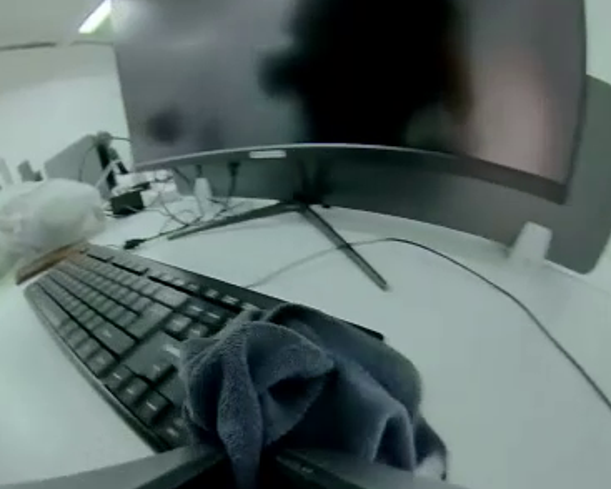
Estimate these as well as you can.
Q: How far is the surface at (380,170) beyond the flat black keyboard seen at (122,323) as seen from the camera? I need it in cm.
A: about 22.0 cm
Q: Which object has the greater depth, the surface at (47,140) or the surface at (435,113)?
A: the surface at (47,140)
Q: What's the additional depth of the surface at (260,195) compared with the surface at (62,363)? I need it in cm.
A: about 34.9 cm
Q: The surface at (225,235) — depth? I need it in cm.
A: about 35.2 cm
